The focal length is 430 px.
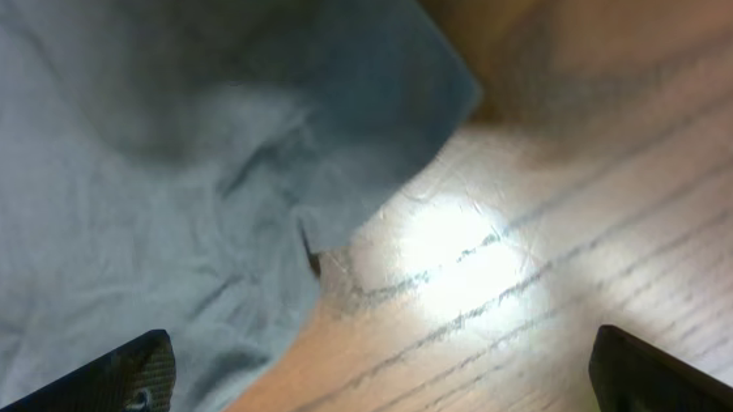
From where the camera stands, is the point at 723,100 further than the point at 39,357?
No

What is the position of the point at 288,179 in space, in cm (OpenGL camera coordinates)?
(-2.7, 0.9, -14.6)

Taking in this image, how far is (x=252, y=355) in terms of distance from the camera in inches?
7.05

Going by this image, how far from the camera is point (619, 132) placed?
4.92 inches

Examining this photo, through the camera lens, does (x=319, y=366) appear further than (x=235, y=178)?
Yes

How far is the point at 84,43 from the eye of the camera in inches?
5.48

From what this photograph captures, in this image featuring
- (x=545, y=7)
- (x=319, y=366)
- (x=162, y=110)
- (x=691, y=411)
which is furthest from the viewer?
(x=319, y=366)

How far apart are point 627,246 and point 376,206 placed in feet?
0.278

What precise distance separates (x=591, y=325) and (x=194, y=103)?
0.521ft

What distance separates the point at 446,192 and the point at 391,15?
0.057 metres

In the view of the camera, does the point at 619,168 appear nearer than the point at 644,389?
No

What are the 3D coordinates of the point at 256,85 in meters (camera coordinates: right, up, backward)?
(-0.035, 0.038, -0.136)

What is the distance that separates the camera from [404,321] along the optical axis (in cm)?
16.2

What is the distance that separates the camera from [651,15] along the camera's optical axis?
0.368 ft

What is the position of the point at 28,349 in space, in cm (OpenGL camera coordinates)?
(-15.7, -6.7, -19.9)

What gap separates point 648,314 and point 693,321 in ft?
0.050

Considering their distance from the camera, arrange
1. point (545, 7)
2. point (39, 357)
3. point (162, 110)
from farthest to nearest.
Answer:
point (39, 357) > point (162, 110) > point (545, 7)

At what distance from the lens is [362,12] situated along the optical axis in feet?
0.404

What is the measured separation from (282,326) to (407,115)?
0.321 ft

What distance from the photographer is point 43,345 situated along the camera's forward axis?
19.7cm

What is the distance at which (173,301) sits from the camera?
0.575 ft

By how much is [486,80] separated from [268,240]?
3.66 inches

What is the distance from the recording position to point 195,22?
131mm
